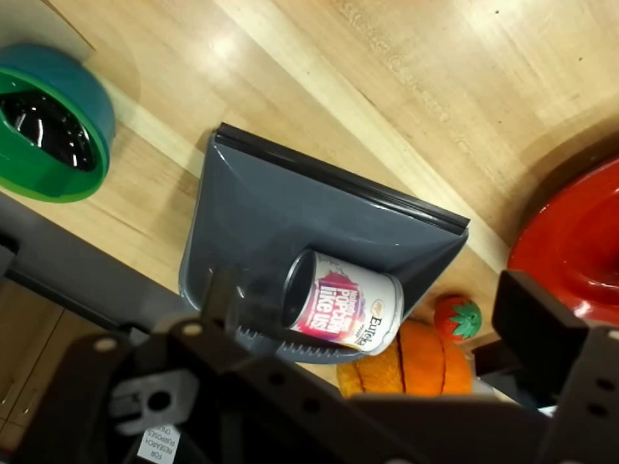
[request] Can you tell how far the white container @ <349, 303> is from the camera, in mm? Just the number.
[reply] 414
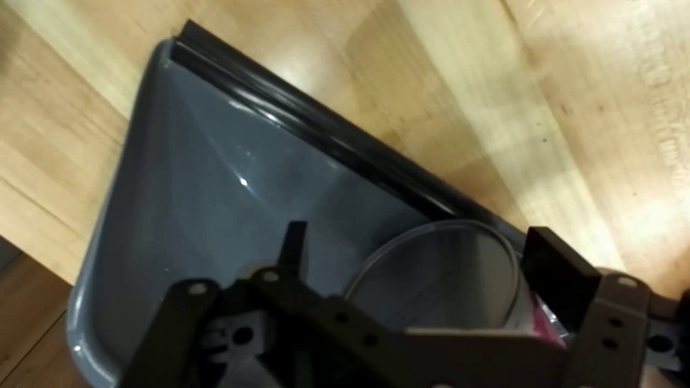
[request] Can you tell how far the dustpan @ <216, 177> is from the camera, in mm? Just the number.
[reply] 195
